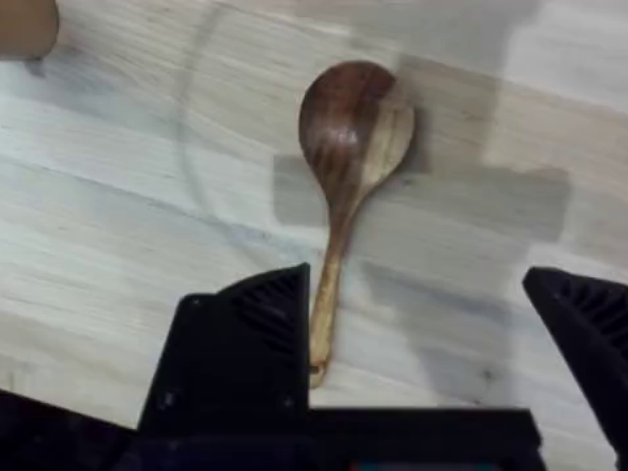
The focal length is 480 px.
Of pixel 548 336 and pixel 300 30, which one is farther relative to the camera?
pixel 548 336

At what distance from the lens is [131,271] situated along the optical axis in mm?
370

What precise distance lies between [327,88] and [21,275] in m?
0.292

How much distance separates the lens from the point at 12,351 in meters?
0.416

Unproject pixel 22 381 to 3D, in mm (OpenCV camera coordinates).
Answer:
(-263, 132, 427)

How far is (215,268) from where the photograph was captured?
1.175ft

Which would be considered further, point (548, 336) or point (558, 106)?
point (548, 336)

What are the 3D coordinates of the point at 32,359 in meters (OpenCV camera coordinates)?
(-0.248, 0.109, 0.416)

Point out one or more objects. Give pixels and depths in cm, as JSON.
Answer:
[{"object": "tan roll", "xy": [15, 20], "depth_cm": 27.7}, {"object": "spoon", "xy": [347, 144], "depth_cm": 30.1}]

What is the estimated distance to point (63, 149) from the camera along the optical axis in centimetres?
34.2

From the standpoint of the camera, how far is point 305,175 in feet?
1.061

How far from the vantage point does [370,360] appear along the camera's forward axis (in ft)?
1.203

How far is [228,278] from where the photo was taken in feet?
1.181

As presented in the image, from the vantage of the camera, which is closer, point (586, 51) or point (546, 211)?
point (586, 51)

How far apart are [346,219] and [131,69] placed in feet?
0.567

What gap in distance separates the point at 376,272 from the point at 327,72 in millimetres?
141

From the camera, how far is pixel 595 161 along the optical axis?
29.4cm

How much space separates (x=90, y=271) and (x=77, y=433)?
144.4 cm
